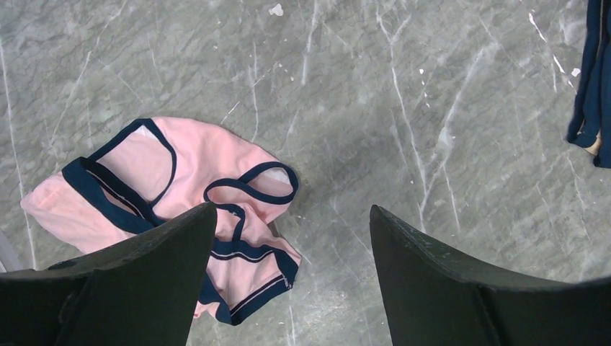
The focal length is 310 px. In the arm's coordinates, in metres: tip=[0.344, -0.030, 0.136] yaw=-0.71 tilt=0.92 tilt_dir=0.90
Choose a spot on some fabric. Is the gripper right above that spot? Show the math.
Fabric: pixel (589, 135)
Spot straight below the gripper: (306, 199)
Gap right in the image ≈ 0.237 m
Gap up in the image ≈ 0.056 m
Image right, in the arm's axes = (cos(yaw), sin(yaw)) = (cos(-0.71), sin(-0.71)) = (0.758, -0.652)
Image up, in the arm's axes = (-sin(yaw), cos(yaw)) = (0.652, 0.758)
Move = gap right × image right + gap up × image up = 0.237 × (0.758, -0.652) + 0.056 × (0.652, 0.758) = (0.216, -0.112) m
New position = tip + move = (0.344, -0.030) + (0.216, -0.112) = (0.560, -0.142) m
Length of the move = √(0.216² + (-0.112)²) = 0.243 m
Lined up (within 0.02 m)? 0.243 ≥ 0.02, so no
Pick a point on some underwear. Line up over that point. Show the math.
Underwear: pixel (174, 163)
Spot straight below the gripper: (306, 199)
Gap right in the image ≈ -0.113 m
Gap up in the image ≈ 0.030 m
Image right, in the arm's axes = (cos(yaw), sin(yaw)) = (cos(-0.71), sin(-0.71)) = (0.758, -0.652)
Image up, in the arm's axes = (-sin(yaw), cos(yaw)) = (0.652, 0.758)
Move = gap right × image right + gap up × image up = -0.113 × (0.758, -0.652) + 0.030 × (0.652, 0.758) = (-0.066, 0.096) m
New position = tip + move = (0.344, -0.030) + (-0.066, 0.096) = (0.278, 0.066) m
Length of the move = √((-0.066)² + 0.096²) = 0.116 m
Lined up to begin with (within 0.02 m)? 0.116 ≥ 0.02, so no
